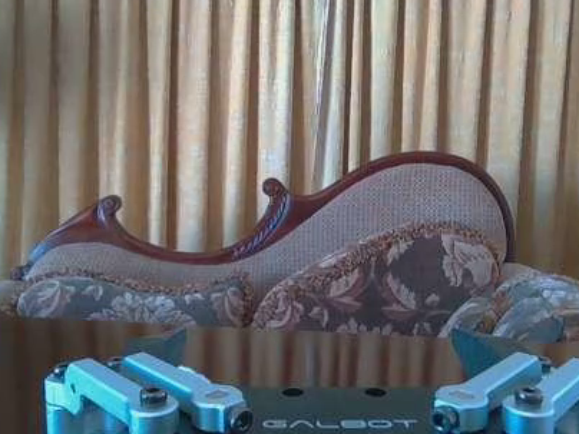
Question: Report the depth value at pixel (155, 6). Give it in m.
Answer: 2.4 m

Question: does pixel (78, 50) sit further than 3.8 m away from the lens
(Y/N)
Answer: N

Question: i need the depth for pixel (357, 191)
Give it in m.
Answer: 1.9 m

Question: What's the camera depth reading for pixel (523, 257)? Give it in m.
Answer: 2.4 m

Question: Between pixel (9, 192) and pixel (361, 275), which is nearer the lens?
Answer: pixel (361, 275)

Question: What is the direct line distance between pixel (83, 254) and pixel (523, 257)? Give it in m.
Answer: 1.8 m

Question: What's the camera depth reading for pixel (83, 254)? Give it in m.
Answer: 1.9 m

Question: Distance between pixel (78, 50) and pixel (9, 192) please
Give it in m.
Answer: 0.7 m

